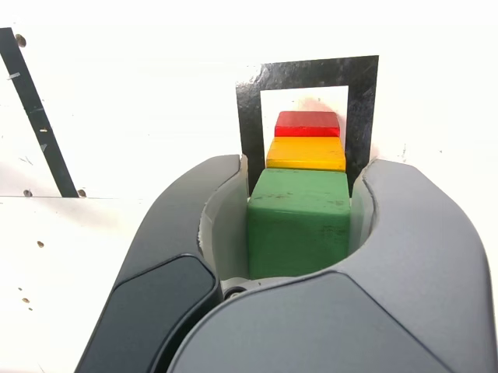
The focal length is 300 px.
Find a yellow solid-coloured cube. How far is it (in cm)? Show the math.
Location: (299, 153)
Edge pixels: (269, 150), (344, 154)
Span in pixels = √((344 − 269)² + (154 − 150)²) = 75 px
Actual span ≈ 4.0 cm
Depth = focal length × actual span / span in pixels = 300 × 4.0 / 75 = 16.0 cm
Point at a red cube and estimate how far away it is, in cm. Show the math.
Location: (292, 123)
Edge pixels: (276, 123), (338, 123)
Span in pixels = 338 − 276 = 62 px
Actual span ≈ 3.9 cm
Depth = focal length × actual span / span in pixels = 300 × 3.9 / 62 = 18.9 cm
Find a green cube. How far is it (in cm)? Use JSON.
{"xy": [296, 231], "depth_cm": 11.7}
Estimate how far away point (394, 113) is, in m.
0.21
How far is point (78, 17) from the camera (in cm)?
22.0
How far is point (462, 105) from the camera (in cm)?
20.0
